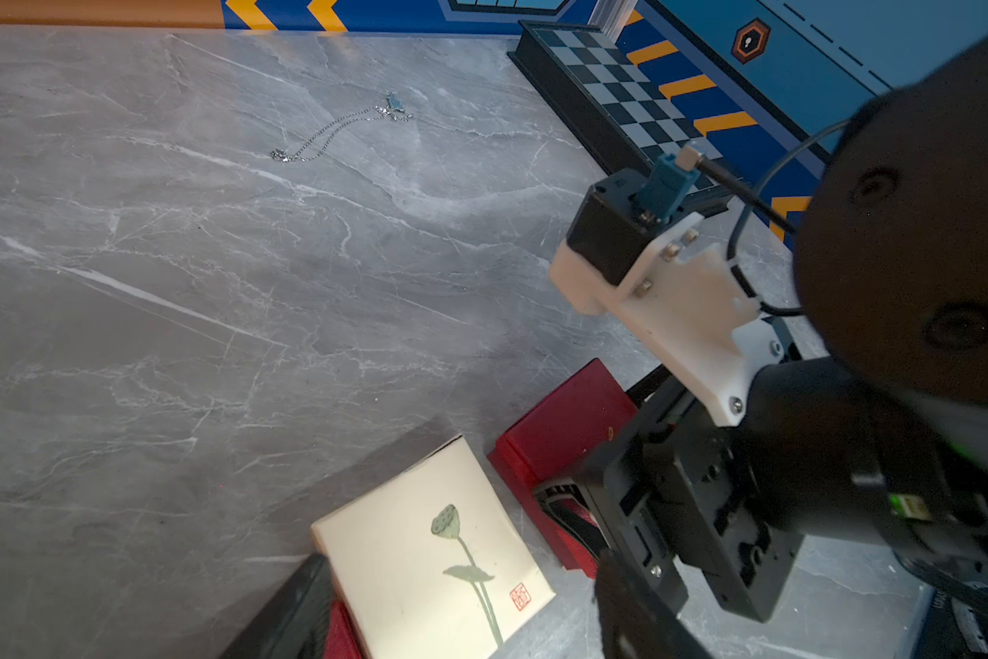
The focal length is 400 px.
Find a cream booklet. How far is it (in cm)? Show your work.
Location: (437, 577)
Opposite edges: (355, 625), (516, 532)
Size in the image = √((516 − 355)² + (625 − 532)²) = 186 px
Actual size ≈ 8.4 cm
Depth = focal length × actual size ÷ size in the image = 400 × 8.4 ÷ 186 = 18.1 cm
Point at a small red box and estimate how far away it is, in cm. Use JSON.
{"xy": [559, 424], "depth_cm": 23.8}
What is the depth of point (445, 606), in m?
0.182
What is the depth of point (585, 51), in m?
0.526
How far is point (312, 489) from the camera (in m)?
0.221
